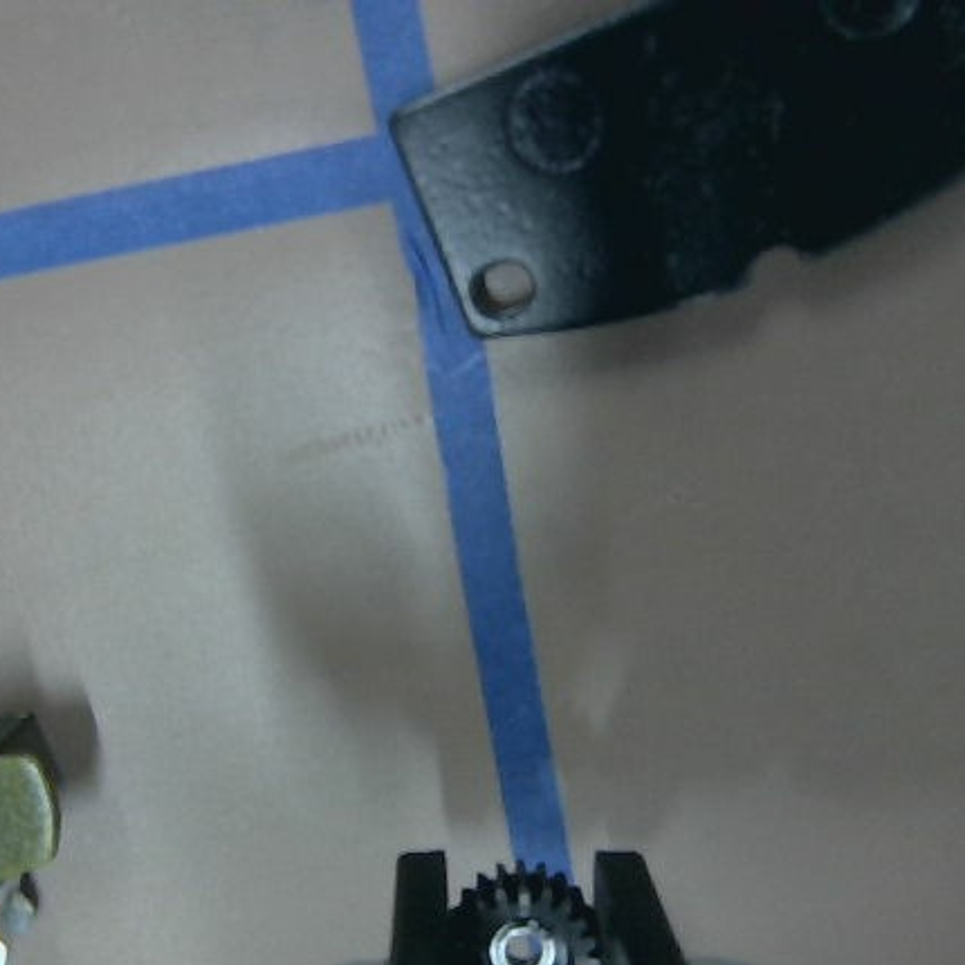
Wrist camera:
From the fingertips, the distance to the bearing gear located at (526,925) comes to 0.4 inches.
